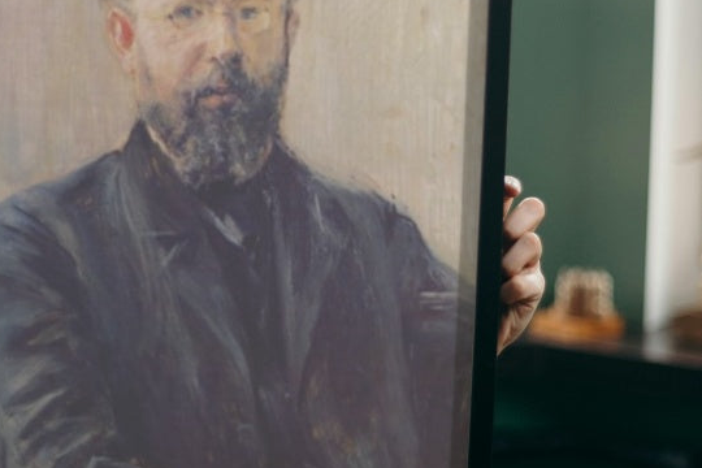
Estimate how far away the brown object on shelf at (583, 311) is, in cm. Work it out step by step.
Opposite edges: (532, 323), (624, 323)
Real span ≈ 17.3 cm
Span in pixels = 624 - 532 = 92 px
Focal length ≈ 1360 px
Distance = focal length · real span / span in pixels = 1360 · 17.3 / 92 = 255.7 cm
